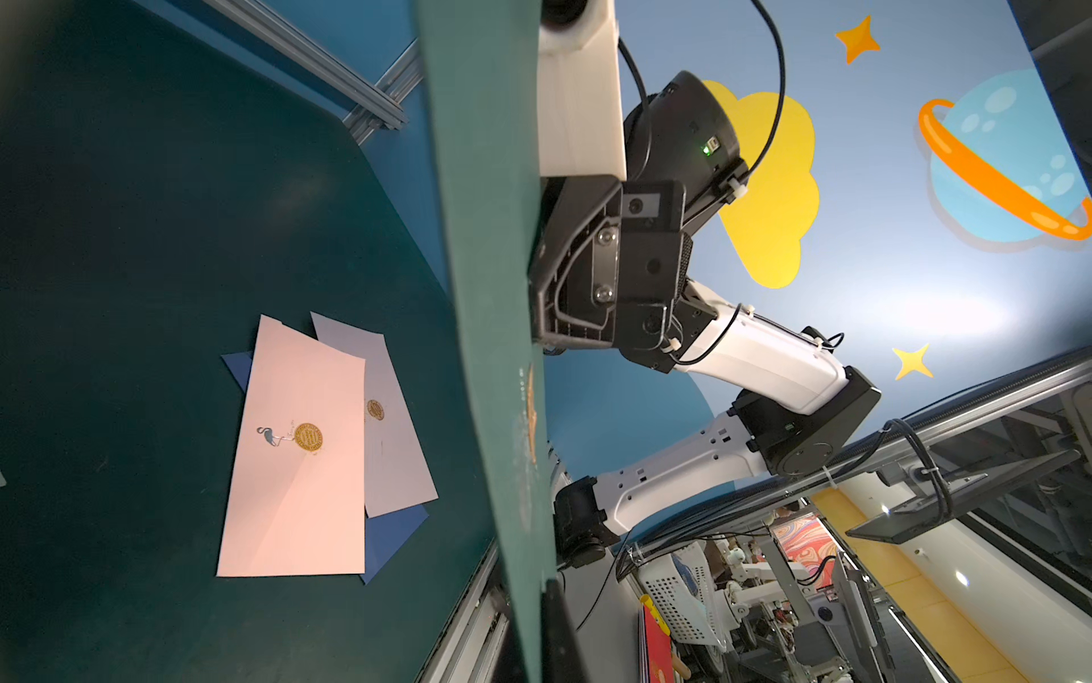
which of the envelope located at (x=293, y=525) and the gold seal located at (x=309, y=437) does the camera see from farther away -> gold seal
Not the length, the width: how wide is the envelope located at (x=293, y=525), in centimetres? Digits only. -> 10.6
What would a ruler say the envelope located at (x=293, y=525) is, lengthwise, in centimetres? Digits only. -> 21.1
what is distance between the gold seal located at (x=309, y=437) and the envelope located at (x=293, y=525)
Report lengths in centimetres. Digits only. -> 7.4
